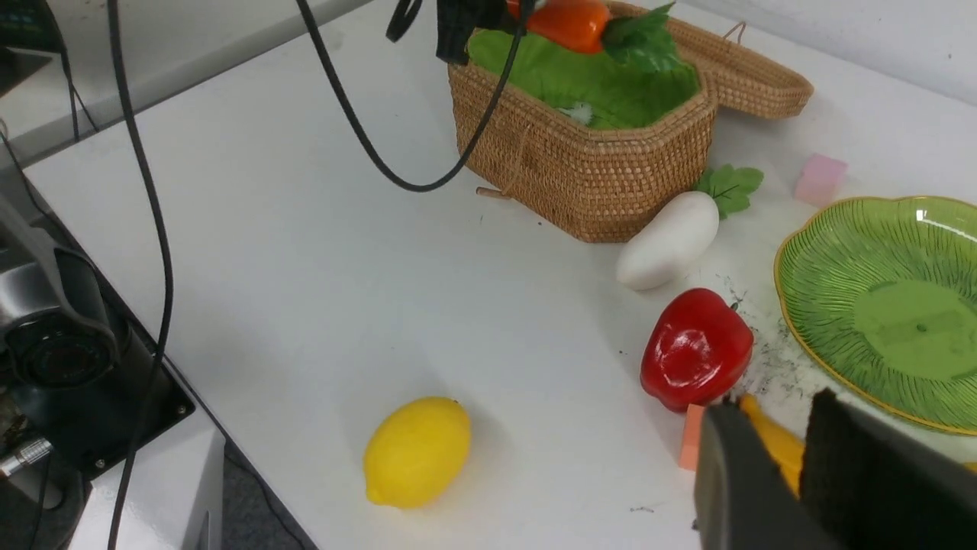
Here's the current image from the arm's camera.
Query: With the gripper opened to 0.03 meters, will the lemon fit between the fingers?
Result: no
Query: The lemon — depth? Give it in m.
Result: around 0.484 meters
